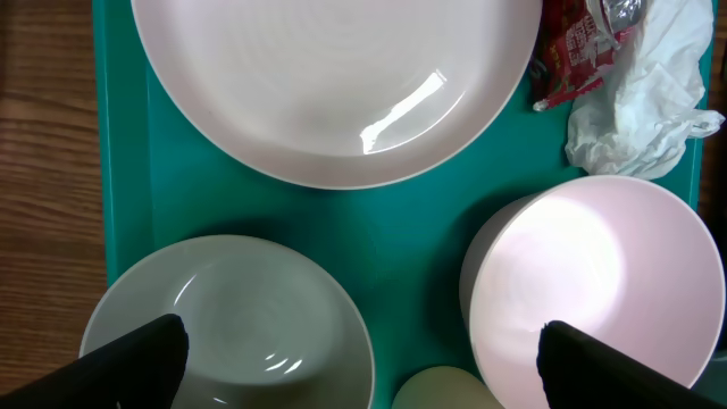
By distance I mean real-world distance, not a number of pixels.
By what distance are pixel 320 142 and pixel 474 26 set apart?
0.097 m

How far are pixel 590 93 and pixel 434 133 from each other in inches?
3.24

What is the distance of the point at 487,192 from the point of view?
0.199 m

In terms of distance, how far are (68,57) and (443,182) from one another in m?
0.199

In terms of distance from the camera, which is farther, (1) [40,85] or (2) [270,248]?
(1) [40,85]

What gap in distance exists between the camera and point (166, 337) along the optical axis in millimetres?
86

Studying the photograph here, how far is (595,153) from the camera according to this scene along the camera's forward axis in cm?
18.6

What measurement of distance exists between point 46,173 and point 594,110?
0.917 feet

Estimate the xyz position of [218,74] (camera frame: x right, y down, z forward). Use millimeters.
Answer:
(-71, -64, 179)

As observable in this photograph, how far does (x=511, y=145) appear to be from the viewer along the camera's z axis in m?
0.197

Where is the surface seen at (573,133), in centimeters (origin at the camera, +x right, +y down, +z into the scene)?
(11.1, -3.8, 19.5)

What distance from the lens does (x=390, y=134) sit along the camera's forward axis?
190mm

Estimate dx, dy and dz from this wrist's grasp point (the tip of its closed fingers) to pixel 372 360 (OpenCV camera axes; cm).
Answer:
(0.4, 3.0, 5.6)

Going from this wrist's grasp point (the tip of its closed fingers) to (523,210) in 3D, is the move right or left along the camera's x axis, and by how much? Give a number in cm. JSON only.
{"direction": "right", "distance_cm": 6.7}

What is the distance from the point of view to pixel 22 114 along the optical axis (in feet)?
0.596

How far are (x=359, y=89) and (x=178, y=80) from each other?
8.5cm

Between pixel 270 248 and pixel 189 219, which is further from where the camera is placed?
pixel 189 219

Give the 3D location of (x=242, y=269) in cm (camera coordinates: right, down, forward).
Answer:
(-6.3, 3.3, 18.9)

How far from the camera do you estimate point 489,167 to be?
0.198 meters

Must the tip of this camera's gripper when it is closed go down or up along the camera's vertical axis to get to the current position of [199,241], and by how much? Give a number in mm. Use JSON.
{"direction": "up", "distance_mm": 20}

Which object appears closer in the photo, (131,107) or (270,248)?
(270,248)

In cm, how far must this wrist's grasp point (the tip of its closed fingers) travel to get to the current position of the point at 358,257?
10.2

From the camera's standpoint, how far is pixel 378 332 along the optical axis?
0.201 m

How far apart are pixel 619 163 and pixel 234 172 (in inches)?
7.69

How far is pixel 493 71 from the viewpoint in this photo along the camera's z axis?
182 mm
